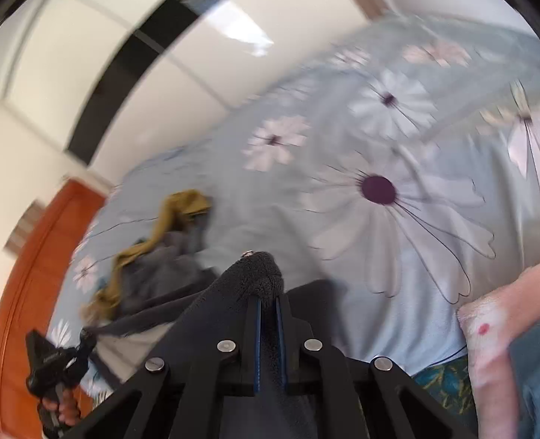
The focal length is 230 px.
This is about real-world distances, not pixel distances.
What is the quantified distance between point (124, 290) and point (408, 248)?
41.8 centimetres

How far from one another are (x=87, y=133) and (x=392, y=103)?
1.72m

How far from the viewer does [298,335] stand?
8.3cm

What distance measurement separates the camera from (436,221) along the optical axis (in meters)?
0.16

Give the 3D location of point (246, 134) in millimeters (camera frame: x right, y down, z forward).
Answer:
(-72, -262, 675)

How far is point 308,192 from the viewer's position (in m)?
0.29

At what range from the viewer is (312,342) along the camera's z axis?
0.07 meters

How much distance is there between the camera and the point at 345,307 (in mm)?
182

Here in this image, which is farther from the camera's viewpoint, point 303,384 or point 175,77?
point 175,77

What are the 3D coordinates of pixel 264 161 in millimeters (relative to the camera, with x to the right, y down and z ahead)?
(-13, -129, 497)

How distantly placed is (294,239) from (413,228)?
13.4 cm

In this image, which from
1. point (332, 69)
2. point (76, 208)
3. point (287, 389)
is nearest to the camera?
point (287, 389)

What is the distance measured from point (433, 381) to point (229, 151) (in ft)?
2.35

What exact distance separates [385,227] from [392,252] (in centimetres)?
2.6

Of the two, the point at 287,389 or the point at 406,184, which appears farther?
the point at 406,184

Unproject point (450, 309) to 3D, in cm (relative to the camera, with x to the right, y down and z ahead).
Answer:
(13.7, 6.2, 12.3)

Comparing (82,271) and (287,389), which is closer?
(287,389)

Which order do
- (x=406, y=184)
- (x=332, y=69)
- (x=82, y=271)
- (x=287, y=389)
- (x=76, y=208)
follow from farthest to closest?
(x=76, y=208) → (x=82, y=271) → (x=332, y=69) → (x=406, y=184) → (x=287, y=389)

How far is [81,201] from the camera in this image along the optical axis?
1086 millimetres

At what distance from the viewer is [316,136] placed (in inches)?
16.09

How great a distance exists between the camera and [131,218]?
2.824 feet

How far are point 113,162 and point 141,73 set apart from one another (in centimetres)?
65.6

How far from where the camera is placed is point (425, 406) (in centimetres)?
3.9
